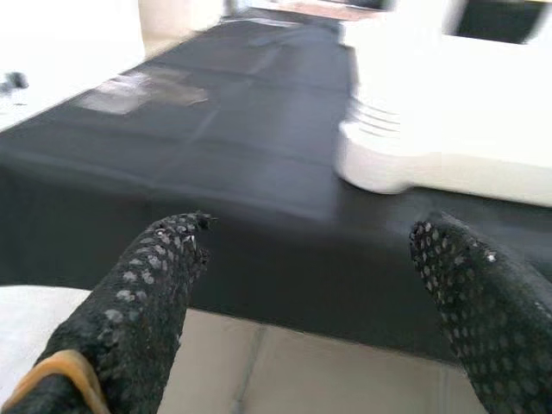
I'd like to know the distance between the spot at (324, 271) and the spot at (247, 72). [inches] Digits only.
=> 12.4
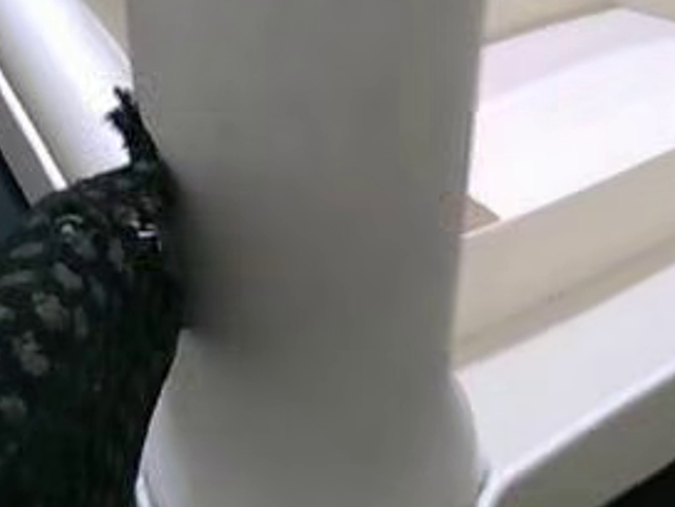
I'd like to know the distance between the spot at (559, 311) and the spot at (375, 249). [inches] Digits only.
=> 5.9
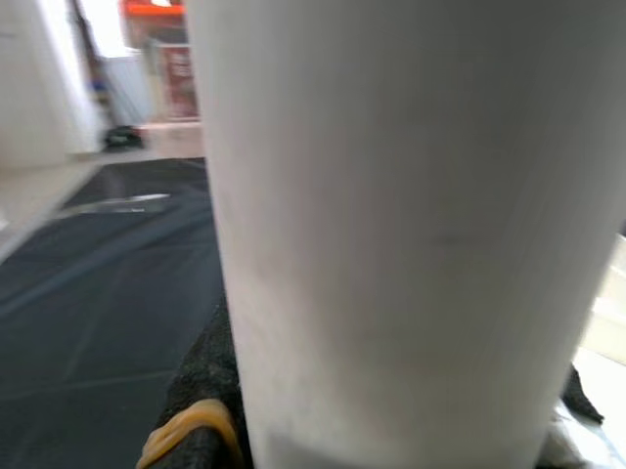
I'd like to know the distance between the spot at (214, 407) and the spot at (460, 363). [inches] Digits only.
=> 1.5
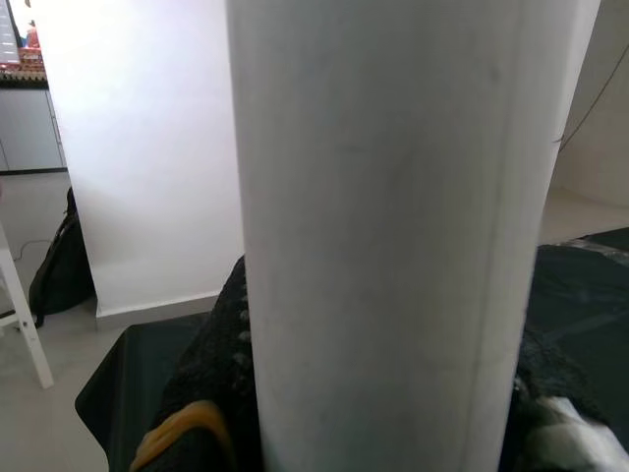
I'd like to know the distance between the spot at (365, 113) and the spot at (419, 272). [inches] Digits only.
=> 0.9
